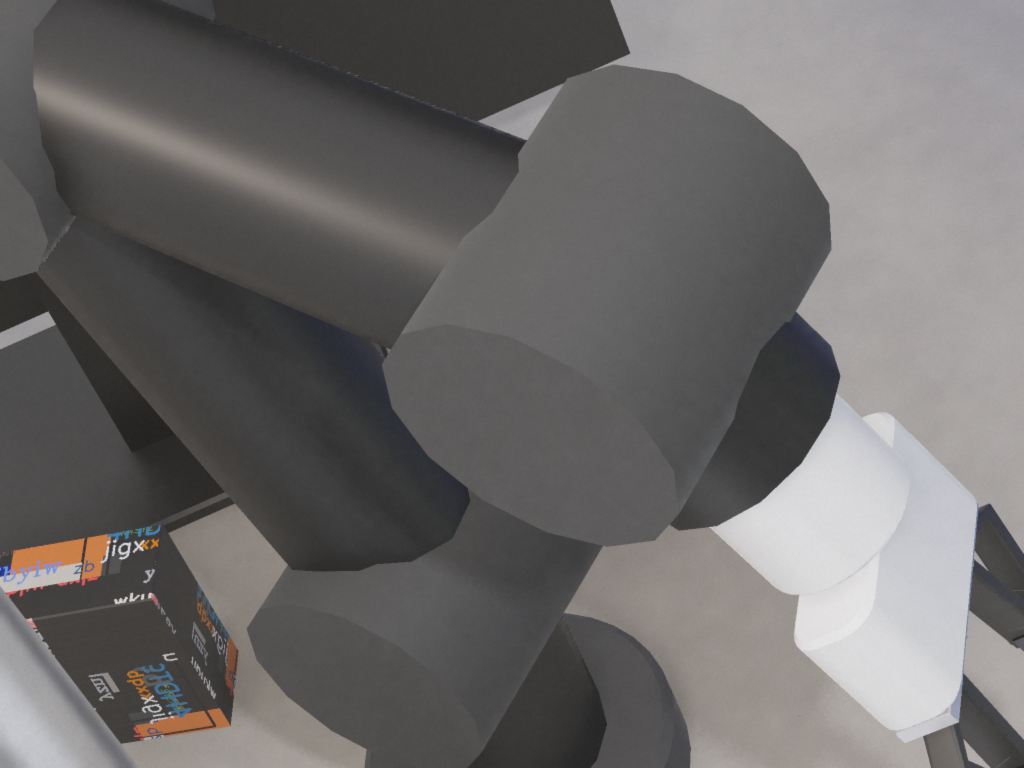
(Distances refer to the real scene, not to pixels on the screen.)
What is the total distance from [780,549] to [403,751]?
0.296 metres

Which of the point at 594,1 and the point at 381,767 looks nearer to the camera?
the point at 381,767

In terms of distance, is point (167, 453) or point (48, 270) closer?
point (48, 270)

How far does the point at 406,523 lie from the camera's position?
1.322 metres

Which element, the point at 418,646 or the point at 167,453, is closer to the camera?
the point at 418,646

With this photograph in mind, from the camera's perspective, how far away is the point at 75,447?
1.706 m

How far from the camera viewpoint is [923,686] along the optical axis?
3.769 ft

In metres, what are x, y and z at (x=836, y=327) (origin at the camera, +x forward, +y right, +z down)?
(1.617, 0.155, -0.027)

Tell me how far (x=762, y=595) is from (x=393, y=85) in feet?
1.011

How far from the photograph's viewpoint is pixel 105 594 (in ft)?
4.942

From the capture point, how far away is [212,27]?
3.857 ft

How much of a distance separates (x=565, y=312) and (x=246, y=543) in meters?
0.617

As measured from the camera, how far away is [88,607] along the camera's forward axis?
59.22 inches

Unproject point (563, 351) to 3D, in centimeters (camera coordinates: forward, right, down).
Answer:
(104.1, 1.6, -1.0)

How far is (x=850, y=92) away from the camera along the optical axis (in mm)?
1721

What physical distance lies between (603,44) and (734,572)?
276 mm

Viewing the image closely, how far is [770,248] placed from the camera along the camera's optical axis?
109.1cm

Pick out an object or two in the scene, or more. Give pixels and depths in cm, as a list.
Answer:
- box (129, 630): 151.3 cm
